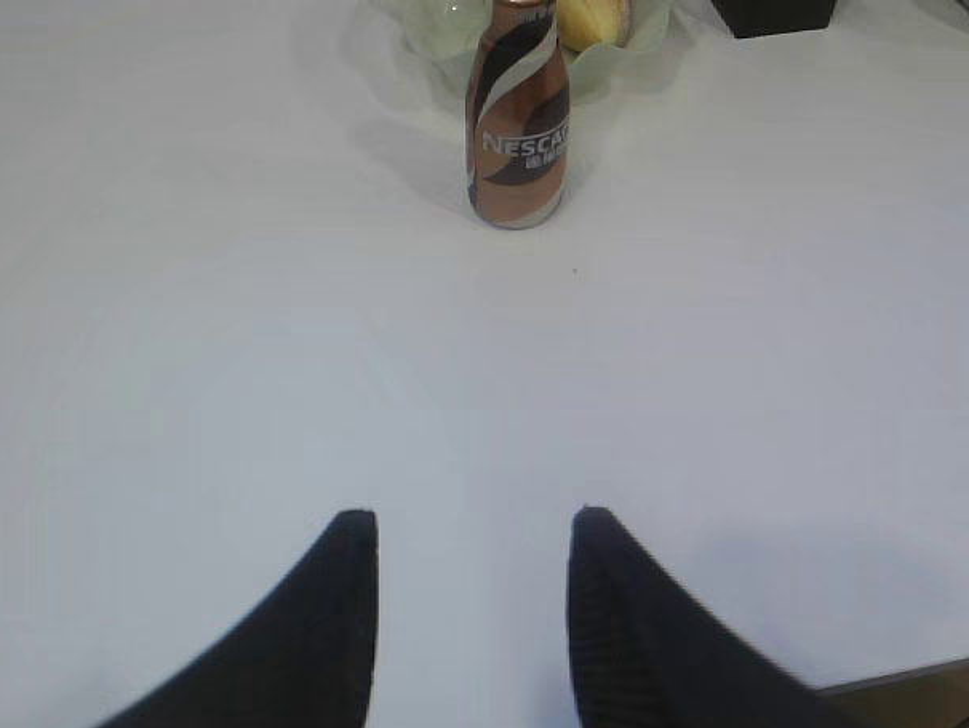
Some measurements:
If the hand keeps moving straight where it points, how far until the fingertips are level with the bottle at (518, 92)? Answer in a sentence.
Answer:
That'd be 31.5 cm.
Estimate how far the bottle at (518, 92) sits to the left or right of the gripper tips. Tell me briefly.
Answer:
Estimate: 2.6 cm right.
on the wrist cam picture how far up or down is the bottle at (518, 92) from where the fingers aim
Answer in a sentence.
Answer:
Offset is 5.5 cm up.
